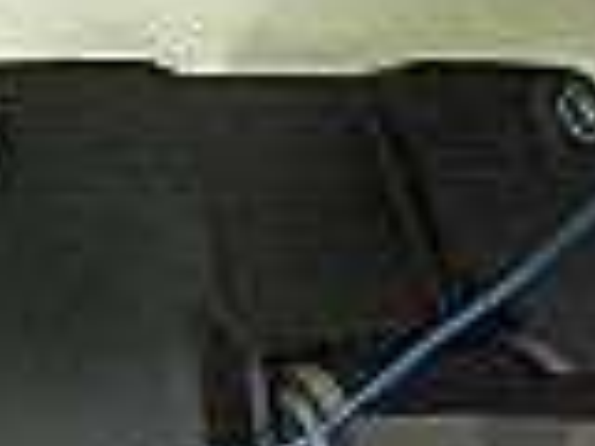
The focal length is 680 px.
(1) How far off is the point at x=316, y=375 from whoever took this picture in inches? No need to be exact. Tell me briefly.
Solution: That's 15 inches.
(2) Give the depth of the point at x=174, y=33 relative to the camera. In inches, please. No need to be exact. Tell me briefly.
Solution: The camera is 31 inches from the point at x=174, y=33.
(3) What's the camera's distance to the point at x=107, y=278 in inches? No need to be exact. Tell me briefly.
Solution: That's 17 inches.
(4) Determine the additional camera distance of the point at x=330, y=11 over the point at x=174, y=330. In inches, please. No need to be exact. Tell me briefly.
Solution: It's 19 inches farther away.
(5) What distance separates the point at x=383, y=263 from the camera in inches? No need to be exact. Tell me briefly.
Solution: 21 inches from the camera.
